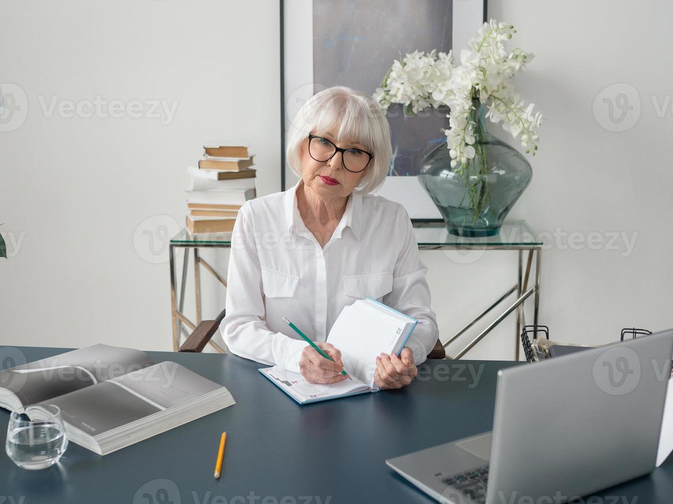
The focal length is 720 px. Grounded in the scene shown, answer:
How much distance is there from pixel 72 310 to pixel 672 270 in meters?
2.59

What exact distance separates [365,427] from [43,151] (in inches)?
90.6

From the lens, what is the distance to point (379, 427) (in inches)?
52.4

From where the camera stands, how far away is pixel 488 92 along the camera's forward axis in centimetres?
247

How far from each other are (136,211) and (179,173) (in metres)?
0.25

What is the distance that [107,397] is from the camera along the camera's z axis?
1.38 metres

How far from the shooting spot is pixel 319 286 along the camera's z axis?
79.2 inches

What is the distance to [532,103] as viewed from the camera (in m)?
2.50

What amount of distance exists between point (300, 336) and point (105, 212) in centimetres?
165

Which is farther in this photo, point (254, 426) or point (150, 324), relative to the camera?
point (150, 324)

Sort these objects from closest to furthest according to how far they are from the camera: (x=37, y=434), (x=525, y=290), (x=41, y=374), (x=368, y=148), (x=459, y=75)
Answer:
1. (x=37, y=434)
2. (x=41, y=374)
3. (x=368, y=148)
4. (x=459, y=75)
5. (x=525, y=290)

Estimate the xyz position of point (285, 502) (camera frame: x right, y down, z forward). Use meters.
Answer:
(-0.08, 0.38, 1.08)

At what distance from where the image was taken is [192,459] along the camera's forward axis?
1.21m

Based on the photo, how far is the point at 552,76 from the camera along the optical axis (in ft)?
9.40

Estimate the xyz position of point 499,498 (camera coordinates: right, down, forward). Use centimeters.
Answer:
(23, 34, 100)

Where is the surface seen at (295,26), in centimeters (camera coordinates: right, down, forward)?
(-16, -90, 288)

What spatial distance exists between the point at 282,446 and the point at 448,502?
1.08 feet

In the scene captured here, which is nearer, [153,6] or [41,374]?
[41,374]

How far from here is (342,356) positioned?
1650 millimetres

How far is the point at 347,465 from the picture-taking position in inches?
46.8

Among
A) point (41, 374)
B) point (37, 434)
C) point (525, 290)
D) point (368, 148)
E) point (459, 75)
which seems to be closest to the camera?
point (37, 434)

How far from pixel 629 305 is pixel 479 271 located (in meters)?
0.65
